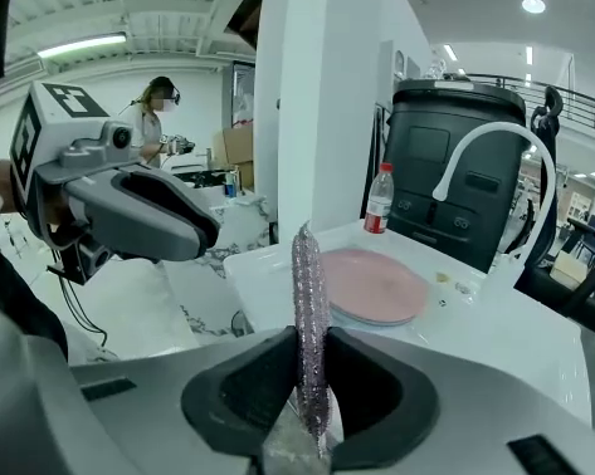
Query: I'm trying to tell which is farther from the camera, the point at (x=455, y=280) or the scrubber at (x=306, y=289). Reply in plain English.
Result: Looks like the point at (x=455, y=280).
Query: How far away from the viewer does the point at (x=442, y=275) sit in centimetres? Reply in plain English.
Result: Approximately 38.8 cm.
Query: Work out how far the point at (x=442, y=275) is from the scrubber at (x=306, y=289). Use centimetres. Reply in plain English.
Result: I get 45.1 cm.
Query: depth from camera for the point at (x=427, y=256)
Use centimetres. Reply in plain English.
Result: The depth is 44.6 cm.
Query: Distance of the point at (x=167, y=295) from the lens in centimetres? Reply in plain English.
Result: 132.5 cm from the camera.
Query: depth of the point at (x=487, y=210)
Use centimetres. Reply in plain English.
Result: That's 47.5 cm.
